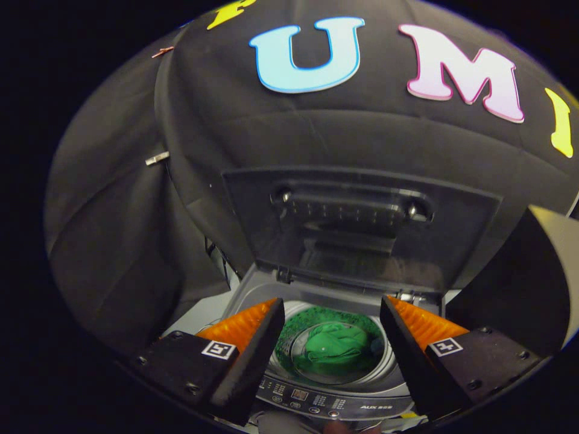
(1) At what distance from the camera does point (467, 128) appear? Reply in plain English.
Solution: In this image, the depth of point (467, 128) is roughly 28.1 cm.
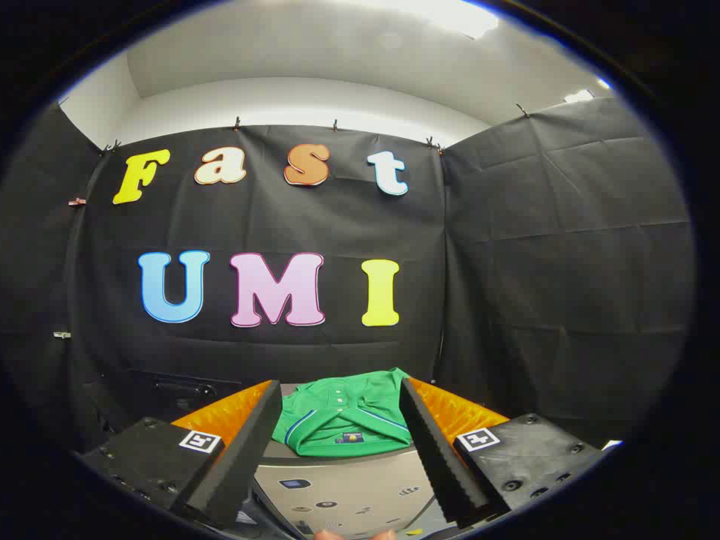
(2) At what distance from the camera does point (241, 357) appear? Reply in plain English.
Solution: In this image, the depth of point (241, 357) is roughly 76.4 cm.
